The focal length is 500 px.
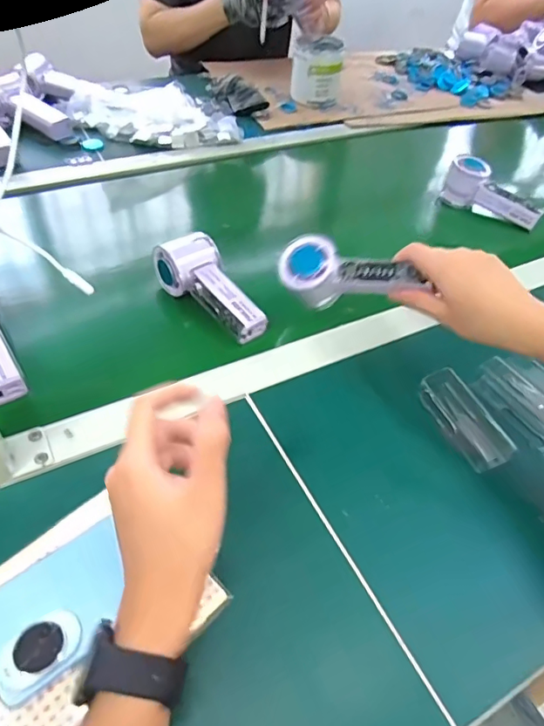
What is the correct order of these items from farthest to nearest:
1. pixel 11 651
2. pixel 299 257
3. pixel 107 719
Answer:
pixel 299 257 > pixel 11 651 > pixel 107 719

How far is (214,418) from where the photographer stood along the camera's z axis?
0.302 meters

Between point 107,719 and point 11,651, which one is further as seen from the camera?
point 11,651

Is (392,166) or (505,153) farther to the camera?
(392,166)

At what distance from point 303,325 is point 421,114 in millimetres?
606

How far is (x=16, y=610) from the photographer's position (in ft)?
1.095

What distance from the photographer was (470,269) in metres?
0.431

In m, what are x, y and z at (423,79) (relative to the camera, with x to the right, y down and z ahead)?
(0.324, -0.607, 1.074)

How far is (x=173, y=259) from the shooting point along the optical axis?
0.538 metres

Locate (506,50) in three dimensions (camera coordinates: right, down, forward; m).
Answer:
(0.510, -0.682, 1.092)

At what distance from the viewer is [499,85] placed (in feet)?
3.653

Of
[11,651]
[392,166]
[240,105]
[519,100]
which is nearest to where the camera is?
[11,651]

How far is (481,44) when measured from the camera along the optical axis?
3.671 feet

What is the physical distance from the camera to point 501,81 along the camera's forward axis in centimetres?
112.3

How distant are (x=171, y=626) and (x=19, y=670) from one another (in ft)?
0.359

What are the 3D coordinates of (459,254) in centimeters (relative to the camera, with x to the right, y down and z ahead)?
(16.5, -9.5, 44.0)

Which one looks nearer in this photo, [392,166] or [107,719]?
[107,719]

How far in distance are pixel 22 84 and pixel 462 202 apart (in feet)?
2.368

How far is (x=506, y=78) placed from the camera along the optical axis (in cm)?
112.7

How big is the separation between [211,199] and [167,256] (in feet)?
3.066

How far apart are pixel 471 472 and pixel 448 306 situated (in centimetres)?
14.9

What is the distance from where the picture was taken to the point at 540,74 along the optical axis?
1.118 meters

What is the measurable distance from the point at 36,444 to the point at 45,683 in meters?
0.185
